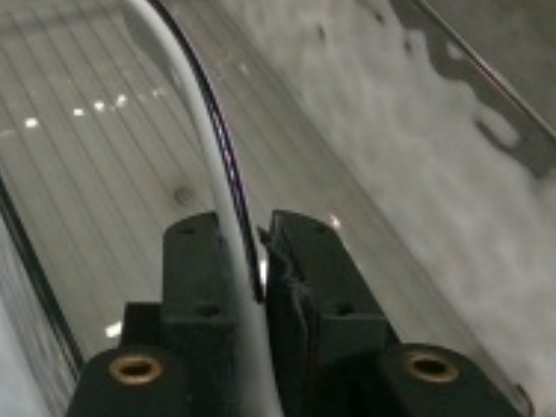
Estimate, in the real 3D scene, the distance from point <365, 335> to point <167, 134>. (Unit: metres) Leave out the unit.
0.192
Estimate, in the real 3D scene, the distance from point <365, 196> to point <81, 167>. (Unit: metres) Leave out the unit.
0.113
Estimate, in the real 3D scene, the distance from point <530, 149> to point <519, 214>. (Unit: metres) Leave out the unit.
0.022
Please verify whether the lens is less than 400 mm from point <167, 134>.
yes
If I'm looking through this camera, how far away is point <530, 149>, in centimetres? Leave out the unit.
20.7
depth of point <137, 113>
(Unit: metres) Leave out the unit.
0.259
